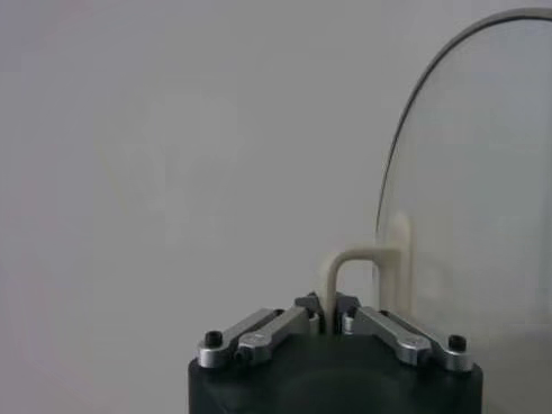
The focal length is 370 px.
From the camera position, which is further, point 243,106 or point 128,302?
point 128,302

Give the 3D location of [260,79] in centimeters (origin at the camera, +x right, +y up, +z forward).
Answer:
(-2.1, 17.9, 52.6)

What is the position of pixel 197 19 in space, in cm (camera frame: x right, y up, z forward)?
(-11.1, 26.5, 53.6)

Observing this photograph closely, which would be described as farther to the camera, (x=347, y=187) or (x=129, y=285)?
(x=129, y=285)

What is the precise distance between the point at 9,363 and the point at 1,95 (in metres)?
0.428

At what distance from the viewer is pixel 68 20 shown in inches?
22.44

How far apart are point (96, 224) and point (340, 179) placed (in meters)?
0.377

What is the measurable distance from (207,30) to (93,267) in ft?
1.291

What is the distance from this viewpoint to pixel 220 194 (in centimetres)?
54.9

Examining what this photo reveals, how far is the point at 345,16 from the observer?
0.498 meters

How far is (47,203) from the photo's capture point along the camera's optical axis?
601mm

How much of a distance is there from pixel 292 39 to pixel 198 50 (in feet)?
0.447

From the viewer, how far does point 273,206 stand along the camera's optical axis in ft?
1.761

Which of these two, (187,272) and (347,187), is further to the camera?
(187,272)

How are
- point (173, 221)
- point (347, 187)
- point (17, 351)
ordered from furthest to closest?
point (17, 351)
point (173, 221)
point (347, 187)

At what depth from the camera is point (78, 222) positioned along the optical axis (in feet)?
1.953

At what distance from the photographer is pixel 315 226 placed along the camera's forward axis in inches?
20.80

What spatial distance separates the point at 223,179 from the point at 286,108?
5.35 inches

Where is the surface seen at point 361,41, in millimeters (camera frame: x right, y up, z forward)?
(117, 227, 497)

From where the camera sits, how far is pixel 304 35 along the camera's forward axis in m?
0.510

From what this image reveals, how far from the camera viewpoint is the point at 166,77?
0.552m

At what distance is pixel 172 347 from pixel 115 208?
0.229 m

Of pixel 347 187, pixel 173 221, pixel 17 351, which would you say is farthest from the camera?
pixel 17 351
